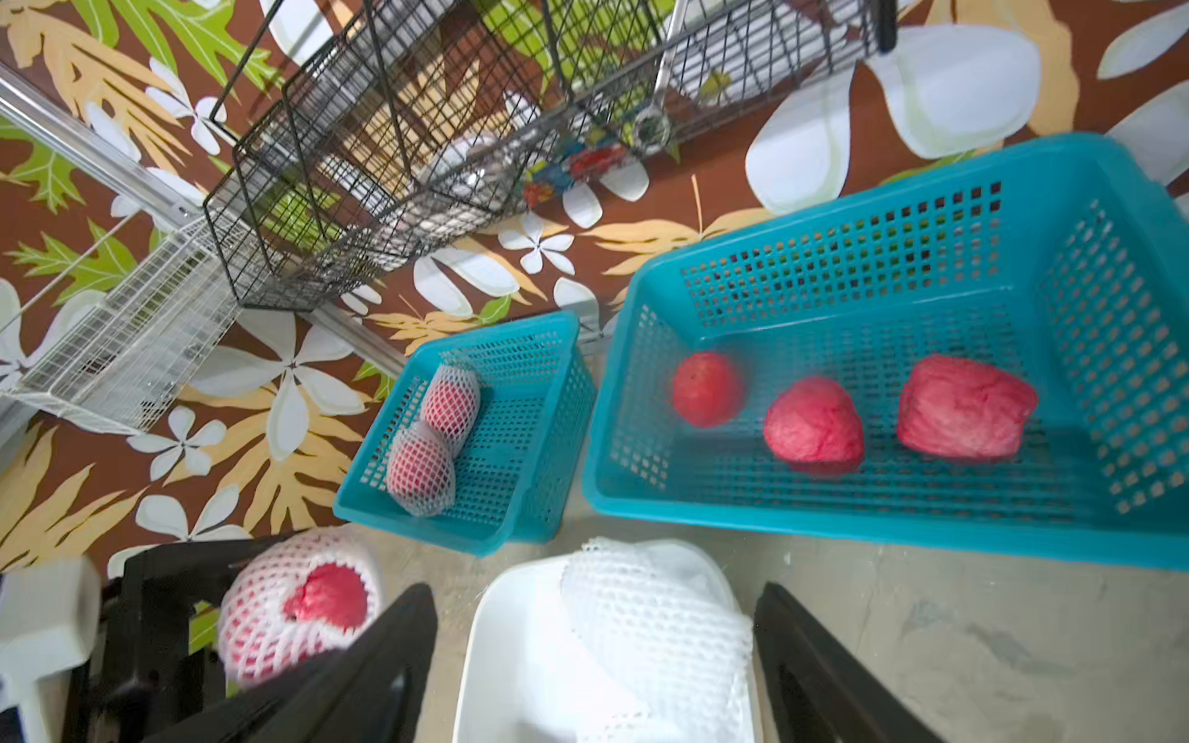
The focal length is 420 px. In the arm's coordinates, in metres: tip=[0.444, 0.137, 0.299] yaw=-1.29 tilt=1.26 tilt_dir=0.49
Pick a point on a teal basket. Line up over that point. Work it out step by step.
Teal basket: at (1013, 261)
Where the gripper would land: (824, 720)
Gap right in the image ≈ 0.232 m
Gap up in the image ≈ 0.257 m
Image right, in the arm's axes = (cos(yaw), sin(yaw)) = (cos(-1.29), sin(-1.29)) = (0.277, -0.961)
Image up, in the arm's axes = (-sin(yaw), cos(yaw)) = (0.961, 0.277)
Move = gap right · image right + gap up · image up = 0.232 · (0.277, -0.961) + 0.257 · (0.961, 0.277) = (0.311, -0.152) m
Goal = tip + move = (0.444, 0.137) + (0.311, -0.152) = (0.755, -0.015) m
Length of the move = √(0.311² + (-0.152)²) = 0.346 m
Already lined up (within 0.02 m)? 0.346 ≥ 0.02, so no
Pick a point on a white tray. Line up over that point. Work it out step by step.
White tray: at (534, 682)
Where the gripper would land: (824, 720)
Gap right in the image ≈ -0.243 m
Gap up in the image ≈ 0.033 m
Image right, in the arm's axes = (cos(yaw), sin(yaw)) = (cos(-1.29), sin(-1.29)) = (0.277, -0.961)
Image up, in the arm's axes = (-sin(yaw), cos(yaw)) = (0.961, 0.277)
Move = gap right · image right + gap up · image up = -0.243 · (0.277, -0.961) + 0.033 · (0.961, 0.277) = (-0.036, 0.243) m
Goal = tip + move = (0.444, 0.137) + (-0.036, 0.243) = (0.408, 0.380) m
Length of the move = √((-0.036)² + 0.243²) = 0.246 m
Already lined up (within 0.02 m)? 0.246 ≥ 0.02, so no
